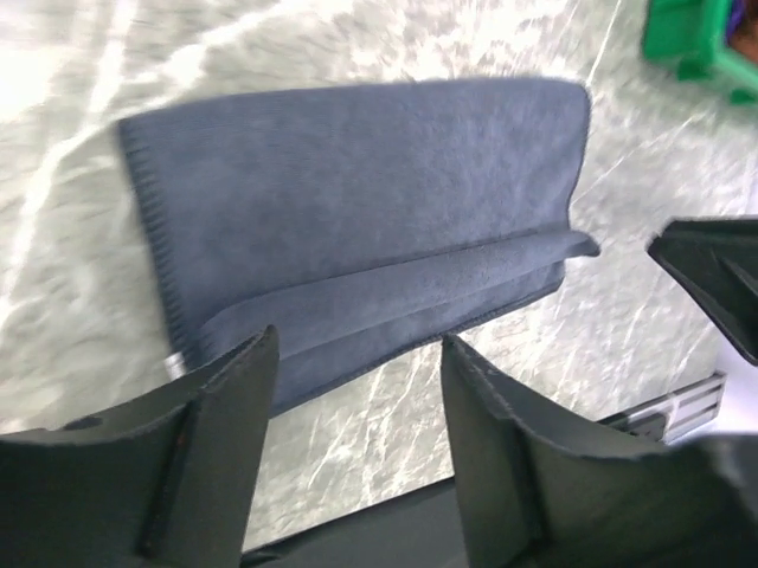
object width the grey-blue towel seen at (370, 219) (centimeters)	16
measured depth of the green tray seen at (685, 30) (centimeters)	36
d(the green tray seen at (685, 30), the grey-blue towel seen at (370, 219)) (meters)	0.31
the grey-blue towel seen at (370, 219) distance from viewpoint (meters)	0.27
